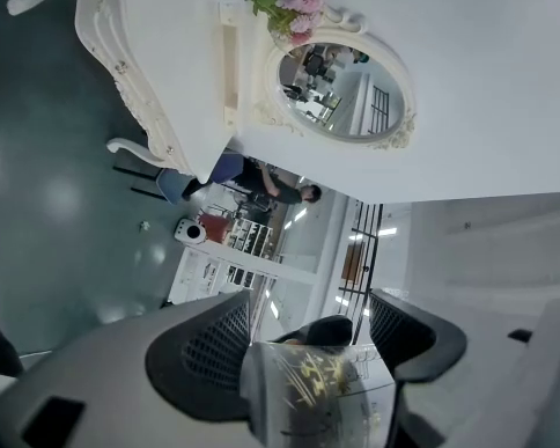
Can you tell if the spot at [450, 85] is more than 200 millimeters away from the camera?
Yes

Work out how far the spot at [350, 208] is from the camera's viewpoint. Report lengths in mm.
3295 millimeters

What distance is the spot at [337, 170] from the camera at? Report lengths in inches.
43.7 inches

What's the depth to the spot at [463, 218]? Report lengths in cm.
273.2 centimeters

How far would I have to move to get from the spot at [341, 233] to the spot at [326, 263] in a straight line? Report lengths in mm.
642 millimeters

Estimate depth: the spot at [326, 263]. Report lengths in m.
3.110 meters

